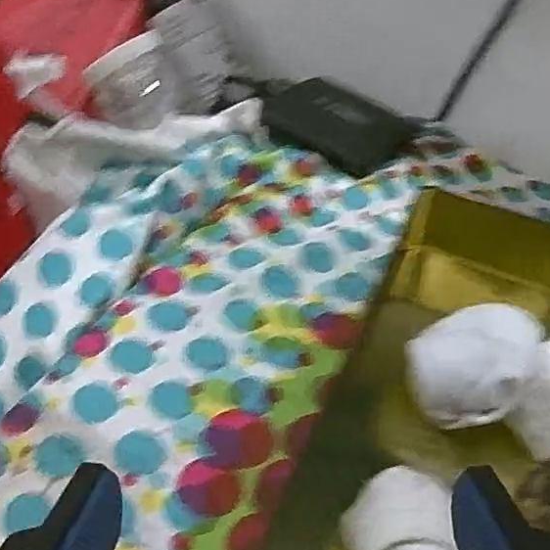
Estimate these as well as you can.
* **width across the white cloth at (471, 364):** 0.059m
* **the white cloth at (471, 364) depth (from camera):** 0.259m
